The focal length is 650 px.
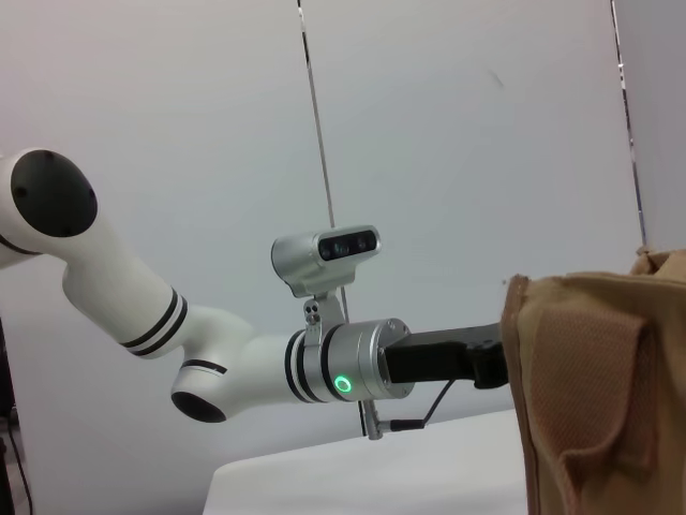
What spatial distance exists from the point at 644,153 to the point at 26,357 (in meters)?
0.84

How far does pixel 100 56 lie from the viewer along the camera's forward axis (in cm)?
82.1

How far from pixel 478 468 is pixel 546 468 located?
42.2 centimetres

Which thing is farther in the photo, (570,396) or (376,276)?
(376,276)

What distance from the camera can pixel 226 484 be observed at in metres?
0.73

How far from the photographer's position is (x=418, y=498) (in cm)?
62.5

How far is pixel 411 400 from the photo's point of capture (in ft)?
2.84

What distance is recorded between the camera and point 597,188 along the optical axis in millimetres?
879

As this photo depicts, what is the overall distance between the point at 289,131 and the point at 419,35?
0.693 feet

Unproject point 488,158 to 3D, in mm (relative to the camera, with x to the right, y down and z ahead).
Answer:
(183, -134, 866)

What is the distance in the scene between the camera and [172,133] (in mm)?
832

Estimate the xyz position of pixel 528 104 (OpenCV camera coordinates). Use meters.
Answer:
(0.237, -0.205, 0.869)

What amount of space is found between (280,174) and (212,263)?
0.14m

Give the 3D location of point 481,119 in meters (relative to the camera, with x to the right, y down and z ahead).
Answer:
(0.174, -0.185, 0.864)

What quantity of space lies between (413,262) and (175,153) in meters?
0.34

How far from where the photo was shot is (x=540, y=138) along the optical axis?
2.860 ft

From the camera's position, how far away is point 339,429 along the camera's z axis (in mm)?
859

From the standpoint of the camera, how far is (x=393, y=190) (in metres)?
0.86

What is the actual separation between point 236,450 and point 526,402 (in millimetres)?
643

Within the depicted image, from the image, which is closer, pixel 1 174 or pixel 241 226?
pixel 1 174

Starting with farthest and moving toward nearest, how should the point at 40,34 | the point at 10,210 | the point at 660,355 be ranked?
the point at 40,34, the point at 10,210, the point at 660,355

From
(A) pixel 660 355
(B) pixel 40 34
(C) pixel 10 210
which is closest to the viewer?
(A) pixel 660 355
